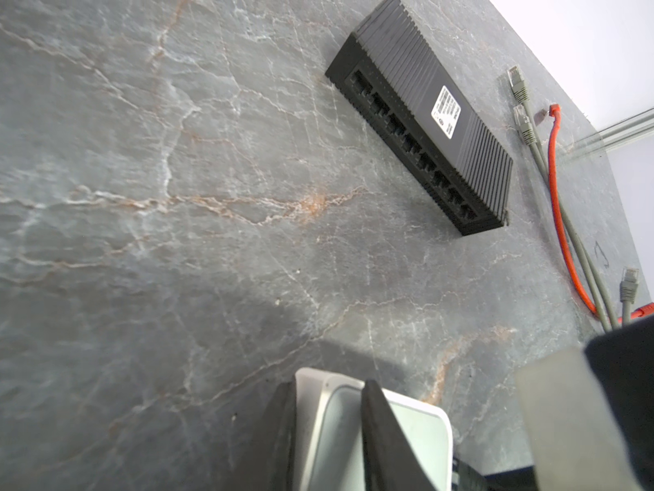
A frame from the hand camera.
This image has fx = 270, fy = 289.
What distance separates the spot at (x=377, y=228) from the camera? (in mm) 154 millimetres
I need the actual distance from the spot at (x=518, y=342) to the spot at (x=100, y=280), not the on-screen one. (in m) 0.254 metres
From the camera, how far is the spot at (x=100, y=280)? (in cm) 8.4 centimetres
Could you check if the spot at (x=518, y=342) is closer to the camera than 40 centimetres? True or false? True
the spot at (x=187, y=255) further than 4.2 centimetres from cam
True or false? True
